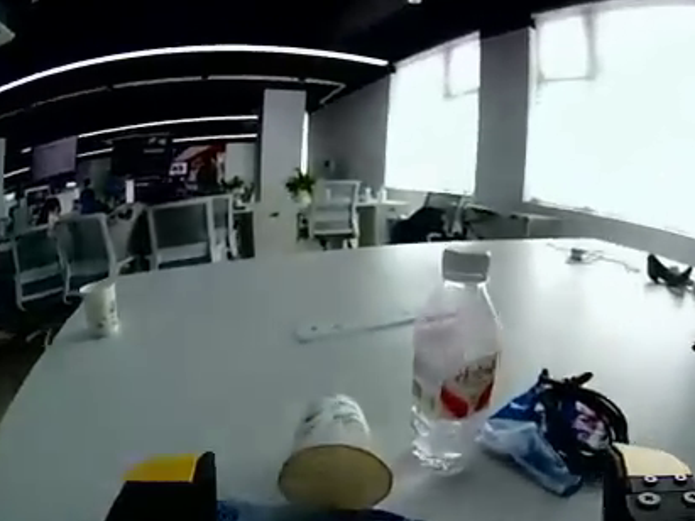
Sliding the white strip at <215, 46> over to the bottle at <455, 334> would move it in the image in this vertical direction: down.
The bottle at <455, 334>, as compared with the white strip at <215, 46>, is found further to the right in the image.
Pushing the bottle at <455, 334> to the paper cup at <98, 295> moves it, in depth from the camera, farther
